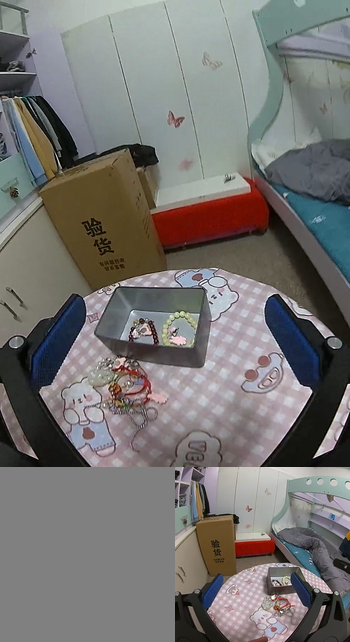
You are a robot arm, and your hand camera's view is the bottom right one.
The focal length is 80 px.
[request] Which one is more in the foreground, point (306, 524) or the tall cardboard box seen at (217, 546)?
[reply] tall cardboard box seen at (217, 546)
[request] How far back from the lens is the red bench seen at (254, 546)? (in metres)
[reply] 1.45
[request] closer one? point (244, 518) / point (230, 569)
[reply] point (230, 569)
